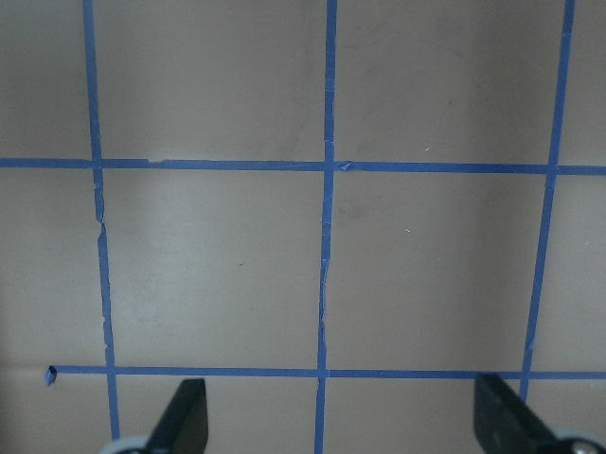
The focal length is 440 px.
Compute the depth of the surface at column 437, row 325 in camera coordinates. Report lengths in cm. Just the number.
49.6
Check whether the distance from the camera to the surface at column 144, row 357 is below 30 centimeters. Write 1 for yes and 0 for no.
0
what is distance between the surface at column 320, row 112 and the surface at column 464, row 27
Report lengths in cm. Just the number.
16.4
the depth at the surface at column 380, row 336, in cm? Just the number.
49.8
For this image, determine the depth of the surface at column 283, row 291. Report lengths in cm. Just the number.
48.8
